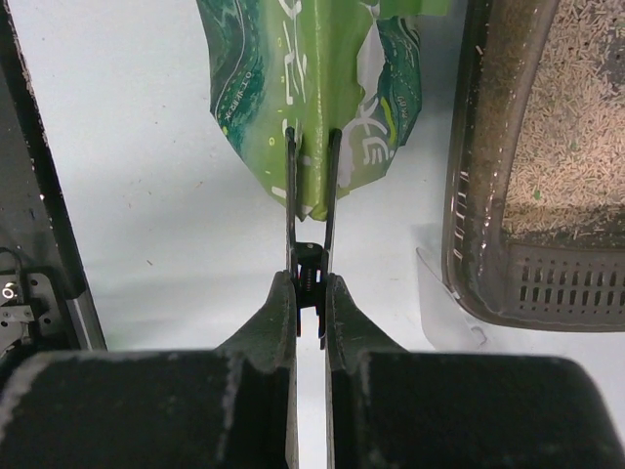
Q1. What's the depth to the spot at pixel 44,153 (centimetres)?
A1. 31.7 cm

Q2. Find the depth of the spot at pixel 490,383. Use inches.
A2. 1.3 in

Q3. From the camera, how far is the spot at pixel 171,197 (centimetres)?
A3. 33.2 cm

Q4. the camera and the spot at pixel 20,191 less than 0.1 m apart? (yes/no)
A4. no

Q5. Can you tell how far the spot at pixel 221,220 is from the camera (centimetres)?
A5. 34.0 cm

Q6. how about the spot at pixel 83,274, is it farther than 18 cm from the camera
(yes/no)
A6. yes

